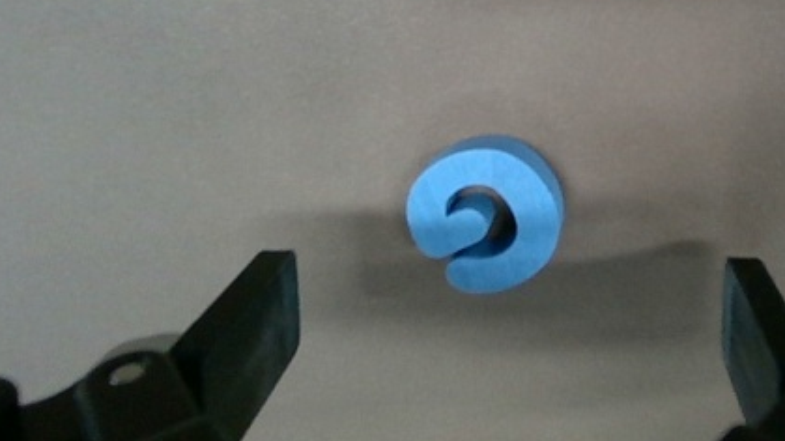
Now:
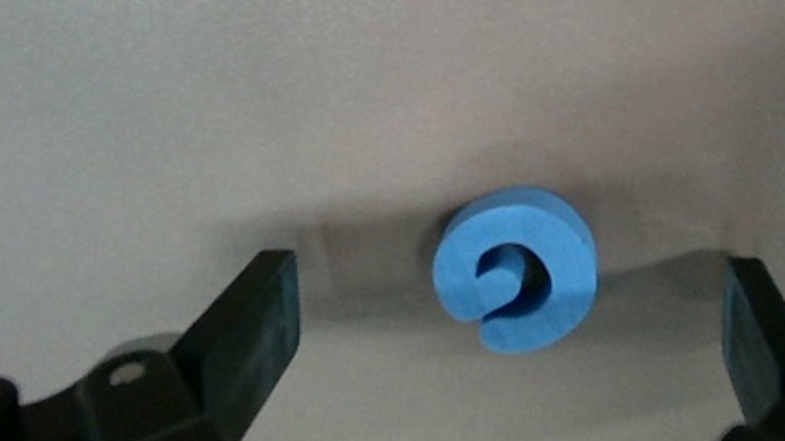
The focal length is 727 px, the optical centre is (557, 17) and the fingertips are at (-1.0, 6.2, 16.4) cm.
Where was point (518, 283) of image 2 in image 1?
[486, 226]
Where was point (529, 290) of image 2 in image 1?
[497, 236]
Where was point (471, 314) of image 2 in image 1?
[440, 252]
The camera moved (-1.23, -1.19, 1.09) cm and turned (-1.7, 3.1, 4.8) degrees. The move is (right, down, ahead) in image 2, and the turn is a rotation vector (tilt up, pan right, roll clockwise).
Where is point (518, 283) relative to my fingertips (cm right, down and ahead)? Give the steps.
In image 1: (486, 226)
Lens distortion: small
Without the rotation = (486, 226) rotated by (1.7, -3.1, -4.8) degrees = (464, 211)
Parallax in y = 211 − 283 = -72 px
Pixels from centre = 211 − 17 = 194 px
Depth = (focal length × move down − pixels from centre × move ahead) ÷ parallax = (727 × (-1.19) − 194 × 1.09) ÷ (-72) = (-865.13 − 211.46) ÷ (-72) = -1076.59 ÷ (-72) = 15.0 cm
Right of the camera = (x − centre x) × depth ÷ focal length = (518 − 557) × 15.0 ÷ 727 = -0.8 cm
Down from the camera = (y − centre y) × depth ÷ focal length = (283 − 17) × 15.0 ÷ 727 = 5.5 cm
From the fingertips = (right, down, depth) − fingertips = (-0.8, 5.5, 15.0) − (-1.0, 6.2, 16.4) = (0.2, -0.7, -1.4) cm
Would the fingertips close on that exact spot? yes
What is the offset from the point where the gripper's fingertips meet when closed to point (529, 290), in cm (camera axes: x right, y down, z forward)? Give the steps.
In image 1: (497, 236)
Lens distortion: small
Without the rotation = (497, 236) rotated by (1.7, -3.1, -4.8) degrees = (476, 220)
Parallax in y = 220 − 290 = -70 px
Pixels from centre = 220 − 17 = 203 px
Depth = (focal length × move down − pixels from centre × move ahead) ÷ parallax = (727 × (-1.19) − 203 × 1.09) ÷ (-70) = (-865.13 − 221.27) ÷ (-70) = -1086.4 ÷ (-70) = 15.5 cm
Right of the camera = (x − centre x) × depth ÷ focal length = (529 − 557) × 15.5 ÷ 727 = -0.6 cm
Down from the camera = (y − centre y) × depth ÷ focal length = (290 − 17) × 15.5 ÷ 727 = 5.8 cm
From the fingertips = (right, down, depth) − fingertips = (-0.6, 5.8, 15.5) − (-1.0, 6.2, 16.4) = (0.4, -0.4, -0.9) cm
Would the fingertips close on that exact spot? yes
